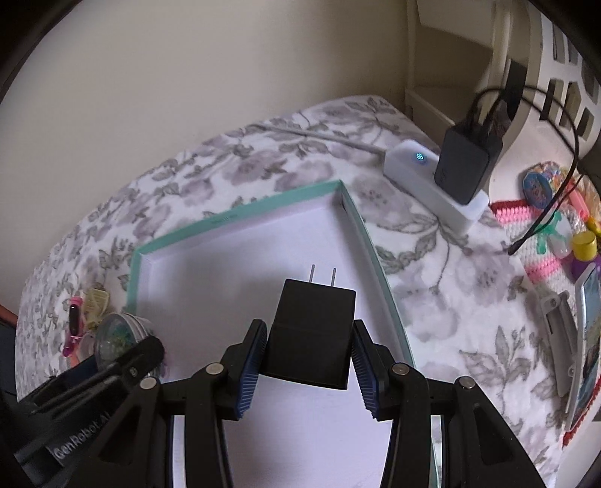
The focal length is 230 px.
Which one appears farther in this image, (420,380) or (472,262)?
(472,262)

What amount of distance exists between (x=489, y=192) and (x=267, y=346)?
0.278m

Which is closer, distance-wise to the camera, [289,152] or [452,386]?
[452,386]

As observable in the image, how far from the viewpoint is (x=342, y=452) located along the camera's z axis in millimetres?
125

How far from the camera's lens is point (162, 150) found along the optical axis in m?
0.328

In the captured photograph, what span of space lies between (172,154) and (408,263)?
1.373 feet

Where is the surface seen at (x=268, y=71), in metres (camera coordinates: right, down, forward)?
(-0.060, -0.316, 0.277)

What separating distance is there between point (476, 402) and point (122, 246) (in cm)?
38.6

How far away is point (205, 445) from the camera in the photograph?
42 millimetres

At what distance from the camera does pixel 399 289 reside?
0.176 meters

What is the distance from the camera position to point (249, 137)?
0.308 metres

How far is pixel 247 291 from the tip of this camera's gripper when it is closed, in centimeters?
8.3

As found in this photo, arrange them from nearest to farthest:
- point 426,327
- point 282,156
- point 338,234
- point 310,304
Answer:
1. point 310,304
2. point 426,327
3. point 338,234
4. point 282,156

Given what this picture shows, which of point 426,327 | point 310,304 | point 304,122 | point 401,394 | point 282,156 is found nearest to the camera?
point 401,394

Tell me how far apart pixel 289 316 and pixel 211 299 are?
115 millimetres

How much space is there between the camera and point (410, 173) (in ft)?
0.651

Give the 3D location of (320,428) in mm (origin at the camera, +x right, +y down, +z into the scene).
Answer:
(11, 117, 136)

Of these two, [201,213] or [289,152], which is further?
[289,152]

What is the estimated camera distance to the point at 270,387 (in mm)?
155

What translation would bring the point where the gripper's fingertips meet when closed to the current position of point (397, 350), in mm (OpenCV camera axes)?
(64, 24, 17)

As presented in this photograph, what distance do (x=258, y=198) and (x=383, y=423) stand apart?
9.58 inches

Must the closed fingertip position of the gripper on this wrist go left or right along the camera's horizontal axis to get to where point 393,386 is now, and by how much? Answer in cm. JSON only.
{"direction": "right", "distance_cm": 3.1}

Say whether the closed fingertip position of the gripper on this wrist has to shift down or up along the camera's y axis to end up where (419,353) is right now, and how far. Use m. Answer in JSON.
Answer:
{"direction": "down", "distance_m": 0.030}

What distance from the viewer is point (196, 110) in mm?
295

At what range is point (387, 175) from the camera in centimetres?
23.0

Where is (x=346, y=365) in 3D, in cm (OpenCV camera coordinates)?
(1.9, 4.7, 10.0)

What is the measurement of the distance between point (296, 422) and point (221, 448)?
118 mm
